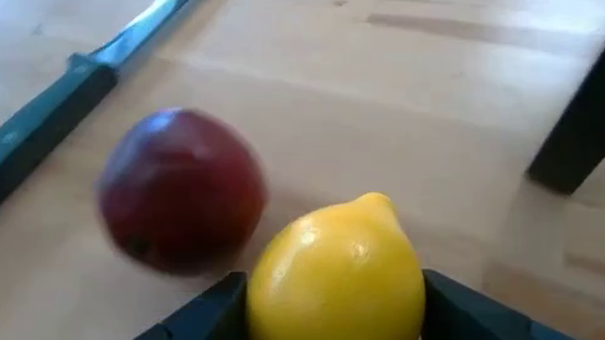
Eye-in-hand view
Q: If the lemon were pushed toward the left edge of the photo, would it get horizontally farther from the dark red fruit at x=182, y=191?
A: no
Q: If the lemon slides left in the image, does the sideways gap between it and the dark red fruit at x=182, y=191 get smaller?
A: yes
